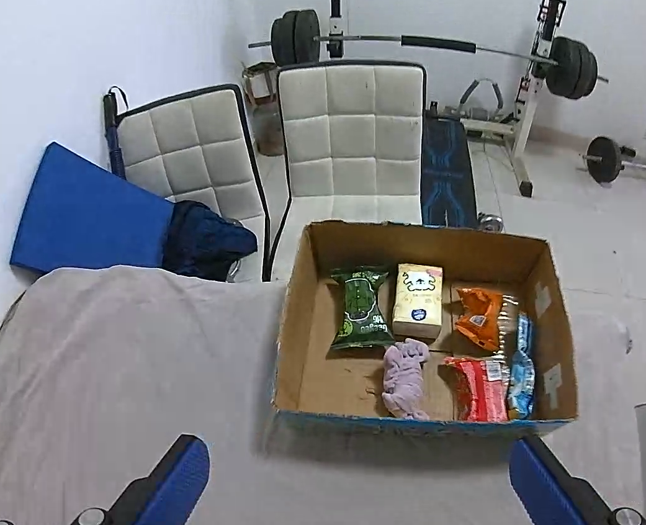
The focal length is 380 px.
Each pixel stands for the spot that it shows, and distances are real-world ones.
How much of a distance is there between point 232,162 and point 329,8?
3.985 feet

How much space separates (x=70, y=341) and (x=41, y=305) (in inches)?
4.92

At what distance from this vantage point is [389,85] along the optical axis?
0.889 meters

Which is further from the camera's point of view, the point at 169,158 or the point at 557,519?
the point at 169,158

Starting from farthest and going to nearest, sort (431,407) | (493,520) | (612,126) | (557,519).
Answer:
(612,126), (431,407), (493,520), (557,519)

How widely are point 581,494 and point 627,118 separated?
101.00 inches

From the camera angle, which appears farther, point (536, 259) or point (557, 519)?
point (536, 259)

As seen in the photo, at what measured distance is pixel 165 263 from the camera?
0.948 m

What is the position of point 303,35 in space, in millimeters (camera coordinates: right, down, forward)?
(-101, -981, 1422)

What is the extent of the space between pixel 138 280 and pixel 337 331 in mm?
356

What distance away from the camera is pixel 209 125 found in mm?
917

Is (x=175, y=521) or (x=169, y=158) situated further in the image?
(x=169, y=158)

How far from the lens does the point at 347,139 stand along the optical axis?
100.9 cm

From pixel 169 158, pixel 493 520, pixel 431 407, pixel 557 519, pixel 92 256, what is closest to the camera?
pixel 557 519

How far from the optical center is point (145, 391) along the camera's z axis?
477 mm

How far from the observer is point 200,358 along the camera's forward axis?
0.503m

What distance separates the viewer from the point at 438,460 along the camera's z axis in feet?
1.269

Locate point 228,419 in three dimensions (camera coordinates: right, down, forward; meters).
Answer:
(-0.124, 0.194, 0.445)

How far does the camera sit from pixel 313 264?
1.714 ft

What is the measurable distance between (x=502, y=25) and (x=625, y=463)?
1.942 metres

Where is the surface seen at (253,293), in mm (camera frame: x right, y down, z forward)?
(-104, 45, 565)

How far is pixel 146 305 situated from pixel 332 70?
70.6cm

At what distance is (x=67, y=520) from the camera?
0.351 m
